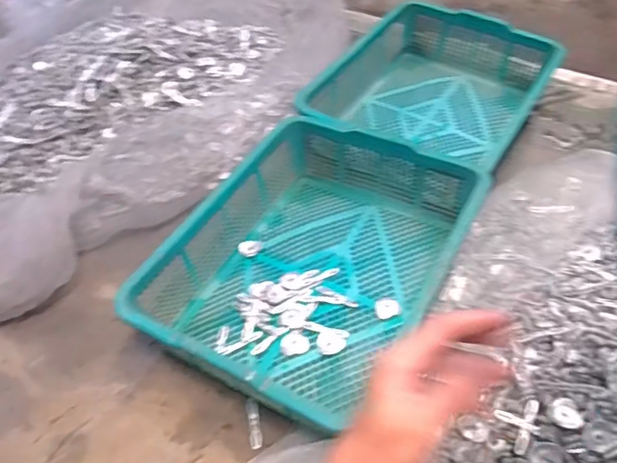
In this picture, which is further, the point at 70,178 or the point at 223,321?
the point at 70,178

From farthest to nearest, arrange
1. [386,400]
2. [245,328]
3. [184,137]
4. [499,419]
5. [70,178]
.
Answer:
[184,137] → [70,178] → [245,328] → [499,419] → [386,400]

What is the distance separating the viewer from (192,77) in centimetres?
112.4

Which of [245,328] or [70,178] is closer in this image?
[245,328]

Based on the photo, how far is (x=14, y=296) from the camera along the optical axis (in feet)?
2.645

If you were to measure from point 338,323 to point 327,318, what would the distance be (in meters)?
0.019

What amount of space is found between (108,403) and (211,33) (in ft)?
2.841

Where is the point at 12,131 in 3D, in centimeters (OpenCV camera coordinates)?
(-55.2, -18.6, 100.9)

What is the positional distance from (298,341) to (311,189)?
1.087 feet

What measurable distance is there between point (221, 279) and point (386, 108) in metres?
0.537

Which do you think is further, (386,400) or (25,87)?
(25,87)

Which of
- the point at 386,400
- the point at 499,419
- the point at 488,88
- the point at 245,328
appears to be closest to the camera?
the point at 386,400

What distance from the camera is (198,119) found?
3.485 ft

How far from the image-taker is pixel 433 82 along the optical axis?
1.210 meters

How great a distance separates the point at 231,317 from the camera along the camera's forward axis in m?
0.816

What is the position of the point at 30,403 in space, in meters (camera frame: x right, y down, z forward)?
(-0.382, 0.236, 0.745)

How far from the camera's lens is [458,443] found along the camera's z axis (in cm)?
67.2

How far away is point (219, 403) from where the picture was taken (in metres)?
0.743

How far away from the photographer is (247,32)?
128.5 centimetres

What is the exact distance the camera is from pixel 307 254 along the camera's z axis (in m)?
0.893

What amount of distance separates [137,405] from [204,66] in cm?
71.7

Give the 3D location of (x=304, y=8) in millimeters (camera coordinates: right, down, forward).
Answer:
(-10, -532, 1293)

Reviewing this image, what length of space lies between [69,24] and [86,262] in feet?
2.428
